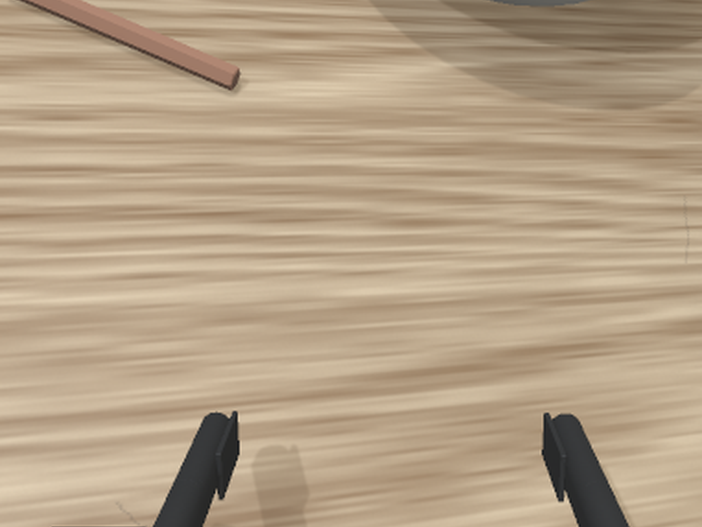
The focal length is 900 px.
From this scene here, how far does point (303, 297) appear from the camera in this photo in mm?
230

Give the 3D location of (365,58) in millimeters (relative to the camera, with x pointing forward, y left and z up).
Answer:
(296, -5, 67)

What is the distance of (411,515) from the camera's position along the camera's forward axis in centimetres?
20.0

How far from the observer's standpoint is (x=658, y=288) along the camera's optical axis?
0.260m

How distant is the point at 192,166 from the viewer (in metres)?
0.250

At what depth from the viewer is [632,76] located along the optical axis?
12.71 inches

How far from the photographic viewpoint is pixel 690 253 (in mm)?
272

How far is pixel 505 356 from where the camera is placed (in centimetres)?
23.3

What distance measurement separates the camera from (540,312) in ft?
0.803

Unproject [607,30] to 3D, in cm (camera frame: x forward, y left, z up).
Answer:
(33.7, -9.6, 8.7)

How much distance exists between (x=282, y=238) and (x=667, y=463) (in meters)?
0.114

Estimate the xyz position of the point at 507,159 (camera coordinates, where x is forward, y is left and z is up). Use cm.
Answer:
(28.0, -4.9, 3.2)

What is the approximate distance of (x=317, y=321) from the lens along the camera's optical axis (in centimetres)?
22.7
